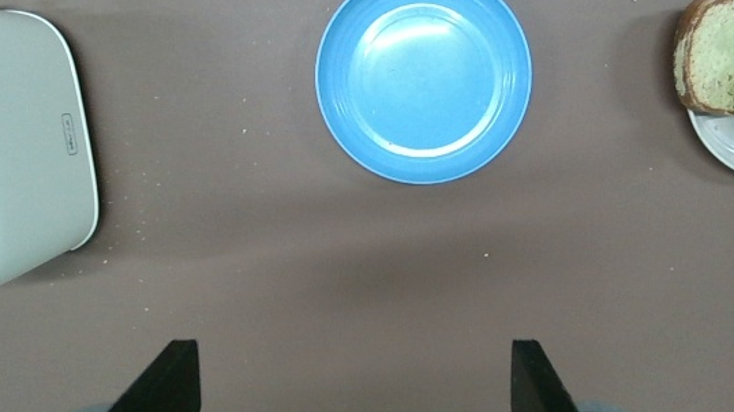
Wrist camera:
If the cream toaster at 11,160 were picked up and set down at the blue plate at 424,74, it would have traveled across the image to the right.
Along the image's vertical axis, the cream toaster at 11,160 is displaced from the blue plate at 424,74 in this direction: down.
